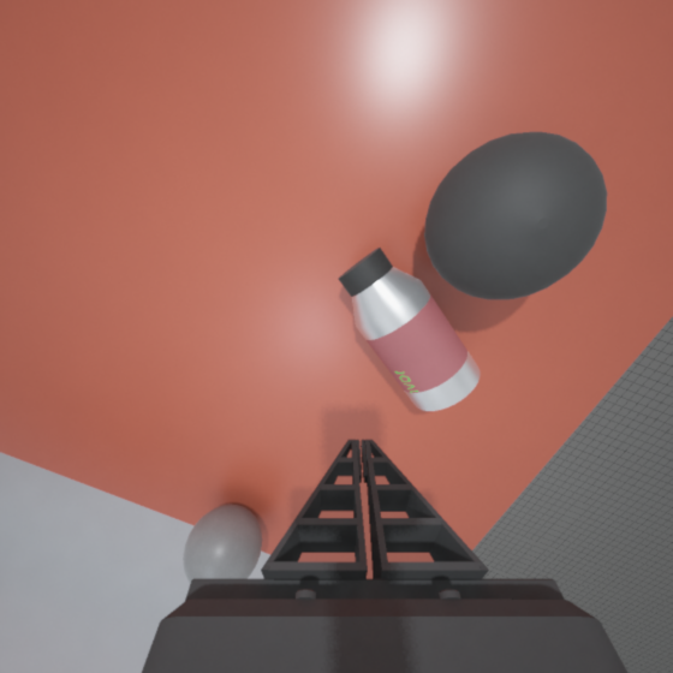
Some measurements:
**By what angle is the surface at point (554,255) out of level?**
23 degrees

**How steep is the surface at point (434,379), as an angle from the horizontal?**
0 degrees

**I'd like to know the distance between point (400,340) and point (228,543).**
22.6 cm

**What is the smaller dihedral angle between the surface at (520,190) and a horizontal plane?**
23 degrees

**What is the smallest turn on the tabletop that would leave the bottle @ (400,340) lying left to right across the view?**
53 degrees

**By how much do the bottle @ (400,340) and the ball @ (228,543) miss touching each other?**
19.1 cm

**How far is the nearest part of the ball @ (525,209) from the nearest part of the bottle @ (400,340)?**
1.1 cm

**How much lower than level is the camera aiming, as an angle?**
68 degrees

